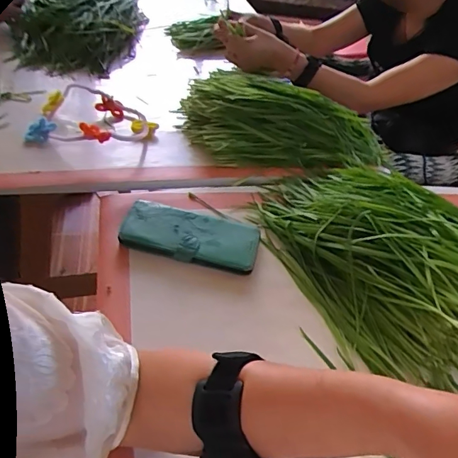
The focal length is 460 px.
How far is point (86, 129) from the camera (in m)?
0.687
